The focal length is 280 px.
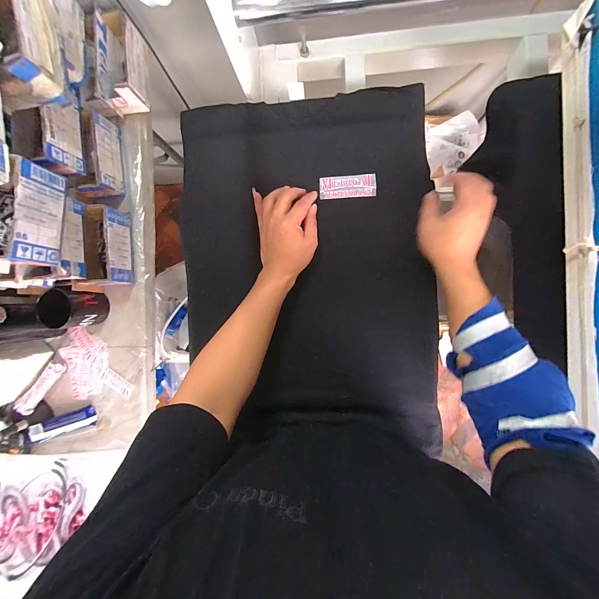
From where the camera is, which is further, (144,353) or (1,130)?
(144,353)

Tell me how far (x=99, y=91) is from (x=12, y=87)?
132mm

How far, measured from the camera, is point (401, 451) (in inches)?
16.79

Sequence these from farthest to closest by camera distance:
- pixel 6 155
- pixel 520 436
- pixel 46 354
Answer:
pixel 46 354, pixel 6 155, pixel 520 436

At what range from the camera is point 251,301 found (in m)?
0.402

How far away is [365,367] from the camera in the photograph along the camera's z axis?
471 mm

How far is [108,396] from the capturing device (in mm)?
659

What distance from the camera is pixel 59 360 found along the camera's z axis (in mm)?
654

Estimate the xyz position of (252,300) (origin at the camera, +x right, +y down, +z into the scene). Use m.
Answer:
(-0.068, 0.002, 0.402)

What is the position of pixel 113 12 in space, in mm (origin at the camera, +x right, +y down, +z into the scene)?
(-391, -602, 588)

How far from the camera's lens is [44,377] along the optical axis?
2.114 feet

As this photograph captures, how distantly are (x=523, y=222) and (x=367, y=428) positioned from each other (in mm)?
412

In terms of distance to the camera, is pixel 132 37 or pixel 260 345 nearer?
pixel 260 345

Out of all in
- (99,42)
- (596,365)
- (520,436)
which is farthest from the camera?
(99,42)

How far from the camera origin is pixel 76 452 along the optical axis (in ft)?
2.206

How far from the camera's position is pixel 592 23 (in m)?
0.319

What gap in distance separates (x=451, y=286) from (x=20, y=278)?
2.304 feet

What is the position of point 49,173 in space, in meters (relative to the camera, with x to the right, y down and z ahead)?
(-0.396, -0.200, 0.445)

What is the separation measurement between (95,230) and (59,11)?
1.236ft

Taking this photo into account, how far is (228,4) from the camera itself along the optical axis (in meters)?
0.409

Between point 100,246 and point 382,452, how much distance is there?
0.700 meters

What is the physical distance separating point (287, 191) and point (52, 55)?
43.2 cm

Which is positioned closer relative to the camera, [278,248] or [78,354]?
[278,248]
